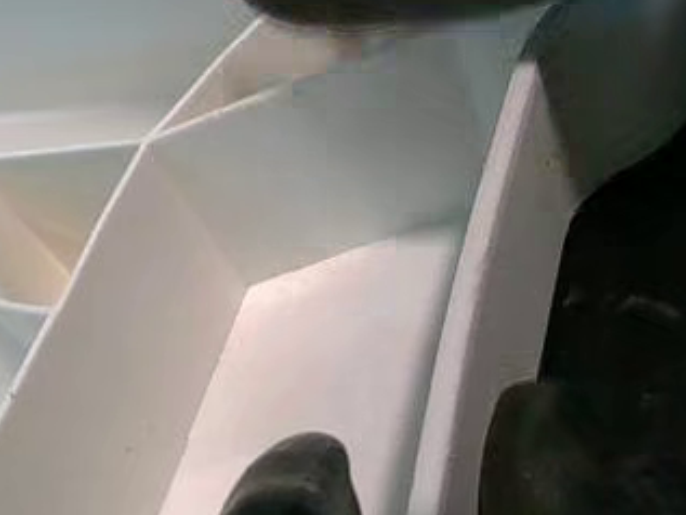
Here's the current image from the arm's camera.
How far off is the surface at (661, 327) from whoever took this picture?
approximately 4.4 inches
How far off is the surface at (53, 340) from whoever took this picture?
approximately 4.7 inches
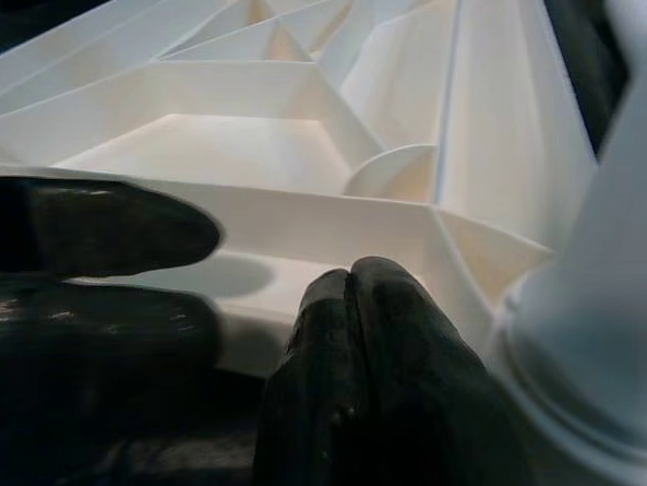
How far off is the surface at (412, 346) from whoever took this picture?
approximately 2.5 inches
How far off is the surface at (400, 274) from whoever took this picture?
approximately 3.2 inches
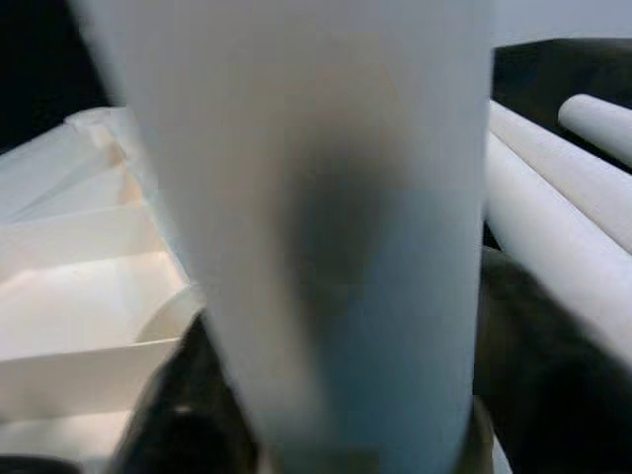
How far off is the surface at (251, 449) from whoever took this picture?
approximately 2.4 inches
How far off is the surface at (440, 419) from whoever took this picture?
approximately 2.3 inches
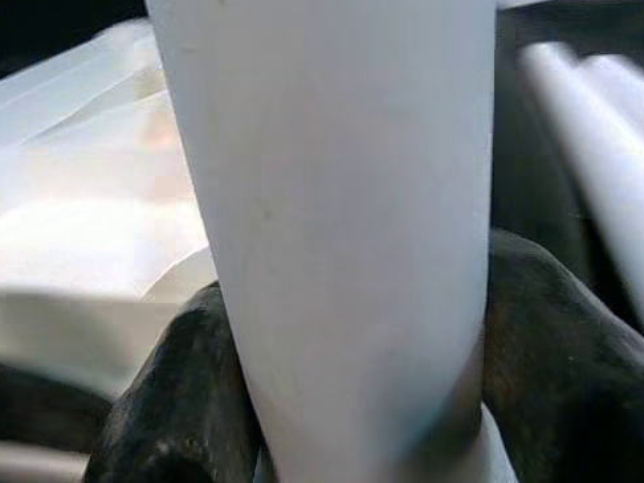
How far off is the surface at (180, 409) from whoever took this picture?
approximately 2.4 inches
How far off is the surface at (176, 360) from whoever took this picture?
approximately 2.6 inches
